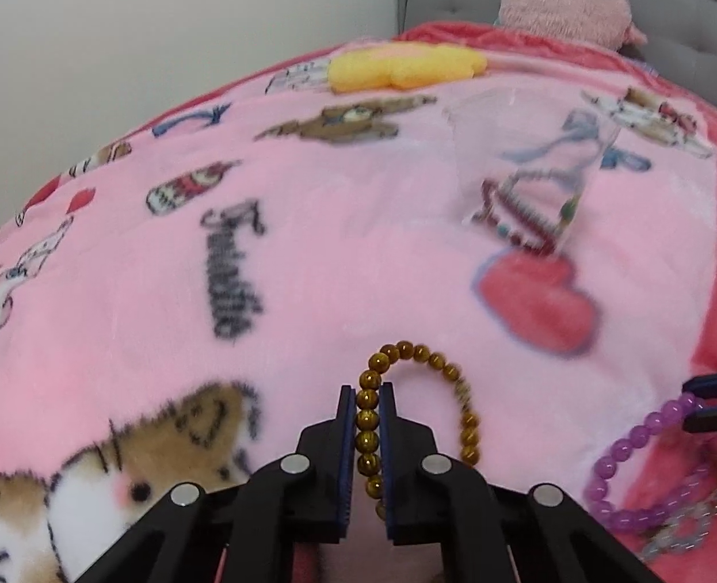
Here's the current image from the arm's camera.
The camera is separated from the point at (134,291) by 0.220m.
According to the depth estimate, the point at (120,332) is 0.193m from the camera.
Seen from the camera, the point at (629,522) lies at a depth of 0.085m.
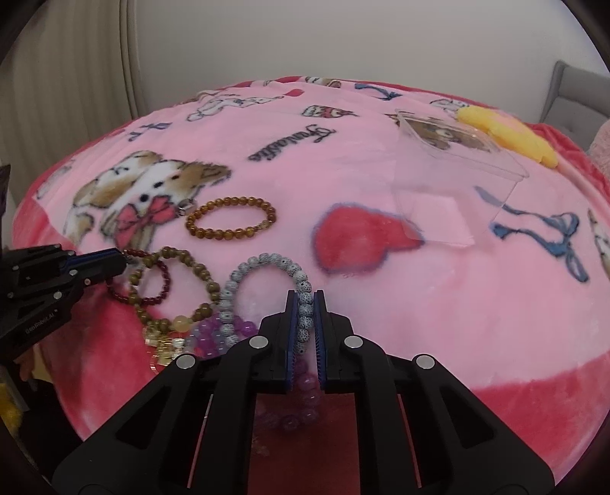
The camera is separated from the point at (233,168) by 0.240m.
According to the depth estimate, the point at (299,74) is 1.096m from the camera.
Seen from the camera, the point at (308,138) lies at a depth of 0.305m.
